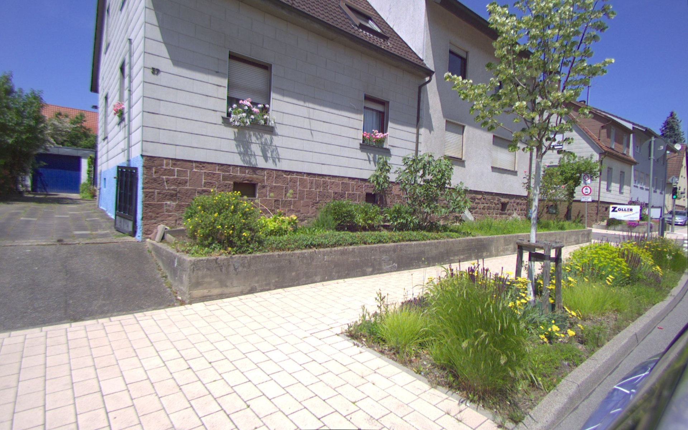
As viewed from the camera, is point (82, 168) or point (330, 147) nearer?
point (330, 147)

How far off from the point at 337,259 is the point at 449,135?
852 centimetres

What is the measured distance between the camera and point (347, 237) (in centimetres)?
662

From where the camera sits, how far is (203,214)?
5218 mm

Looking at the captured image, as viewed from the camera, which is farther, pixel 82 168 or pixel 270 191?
pixel 82 168

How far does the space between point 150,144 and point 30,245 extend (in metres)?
2.46

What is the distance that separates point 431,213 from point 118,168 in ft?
26.1

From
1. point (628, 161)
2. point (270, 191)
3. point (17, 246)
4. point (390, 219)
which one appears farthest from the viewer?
point (628, 161)

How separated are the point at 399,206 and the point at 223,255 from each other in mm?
5366

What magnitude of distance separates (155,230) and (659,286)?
9271 millimetres

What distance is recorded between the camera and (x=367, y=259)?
22.1ft

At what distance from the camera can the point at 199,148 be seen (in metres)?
7.32

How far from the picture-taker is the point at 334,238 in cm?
639

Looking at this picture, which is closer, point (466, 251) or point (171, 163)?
point (171, 163)

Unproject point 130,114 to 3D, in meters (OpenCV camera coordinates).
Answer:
(-4.47, -1.99, 7.63)

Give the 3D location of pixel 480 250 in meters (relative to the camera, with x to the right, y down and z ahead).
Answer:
(3.68, 0.99, 9.31)

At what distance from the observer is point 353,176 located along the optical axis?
10008mm

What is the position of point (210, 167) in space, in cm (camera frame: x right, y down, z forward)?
(-272, -88, 750)

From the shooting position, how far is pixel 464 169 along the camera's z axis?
13.4m

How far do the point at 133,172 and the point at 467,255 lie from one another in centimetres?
772

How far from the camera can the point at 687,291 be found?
6594 mm

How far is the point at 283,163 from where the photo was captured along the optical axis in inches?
339

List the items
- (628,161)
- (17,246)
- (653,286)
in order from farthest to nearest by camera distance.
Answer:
(628,161), (653,286), (17,246)
